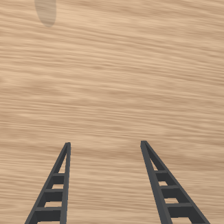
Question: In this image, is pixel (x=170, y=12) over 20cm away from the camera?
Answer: yes

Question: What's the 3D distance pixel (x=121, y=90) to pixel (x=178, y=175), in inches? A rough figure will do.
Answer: Approximately 5in.

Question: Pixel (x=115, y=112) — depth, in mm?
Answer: I'd say 265mm.

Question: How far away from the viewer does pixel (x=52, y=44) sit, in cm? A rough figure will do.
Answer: Approximately 23cm.

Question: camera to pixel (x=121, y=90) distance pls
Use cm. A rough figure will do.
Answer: 26cm from the camera.

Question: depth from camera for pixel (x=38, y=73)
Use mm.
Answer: Estimated at 237mm.

